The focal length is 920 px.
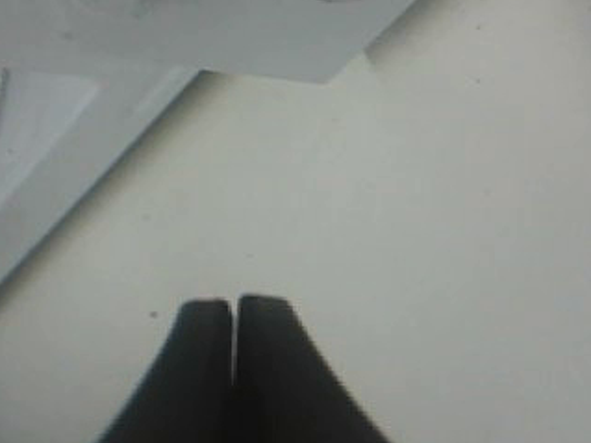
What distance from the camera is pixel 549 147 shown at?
0.21m

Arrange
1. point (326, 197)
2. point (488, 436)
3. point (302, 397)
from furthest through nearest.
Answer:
point (326, 197) > point (488, 436) > point (302, 397)

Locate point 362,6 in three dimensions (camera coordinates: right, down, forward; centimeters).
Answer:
(1.5, -4.9, 20.9)

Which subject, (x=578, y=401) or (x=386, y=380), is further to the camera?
(x=386, y=380)

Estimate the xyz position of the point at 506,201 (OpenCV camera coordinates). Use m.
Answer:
(0.049, -0.005, 0.223)

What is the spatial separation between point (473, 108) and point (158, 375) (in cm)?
15.0

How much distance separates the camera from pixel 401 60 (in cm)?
24.3

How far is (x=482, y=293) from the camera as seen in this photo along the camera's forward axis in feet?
0.75

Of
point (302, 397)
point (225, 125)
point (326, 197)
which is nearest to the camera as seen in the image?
point (302, 397)

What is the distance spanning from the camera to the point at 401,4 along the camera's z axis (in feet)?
0.71

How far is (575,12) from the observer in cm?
21.0

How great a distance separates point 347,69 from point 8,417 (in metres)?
0.21

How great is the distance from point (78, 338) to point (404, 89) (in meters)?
0.17

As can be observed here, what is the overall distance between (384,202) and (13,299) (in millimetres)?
190

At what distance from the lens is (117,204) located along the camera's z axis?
1.068 ft

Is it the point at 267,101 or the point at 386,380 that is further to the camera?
the point at 267,101

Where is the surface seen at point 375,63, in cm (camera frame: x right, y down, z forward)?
(2.2, -4.2, 24.8)

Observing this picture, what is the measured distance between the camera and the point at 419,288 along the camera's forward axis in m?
0.24

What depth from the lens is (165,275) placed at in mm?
308

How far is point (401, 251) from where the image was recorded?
9.61 inches

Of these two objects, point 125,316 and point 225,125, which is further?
point 125,316

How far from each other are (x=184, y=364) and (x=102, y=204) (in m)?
0.24

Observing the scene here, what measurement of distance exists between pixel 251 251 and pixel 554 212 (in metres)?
0.10
